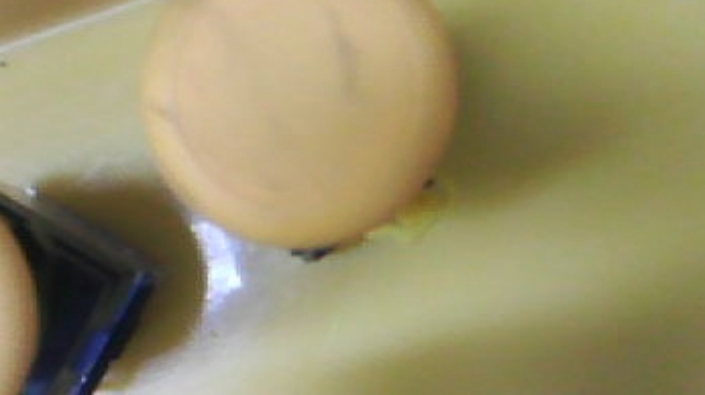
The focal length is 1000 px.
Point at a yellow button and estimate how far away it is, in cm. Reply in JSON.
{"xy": [298, 82], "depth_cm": 12.0}
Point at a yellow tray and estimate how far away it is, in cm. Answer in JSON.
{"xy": [665, 306], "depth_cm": 18.9}
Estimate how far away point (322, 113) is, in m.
0.120
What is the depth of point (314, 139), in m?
0.120
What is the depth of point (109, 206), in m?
0.197
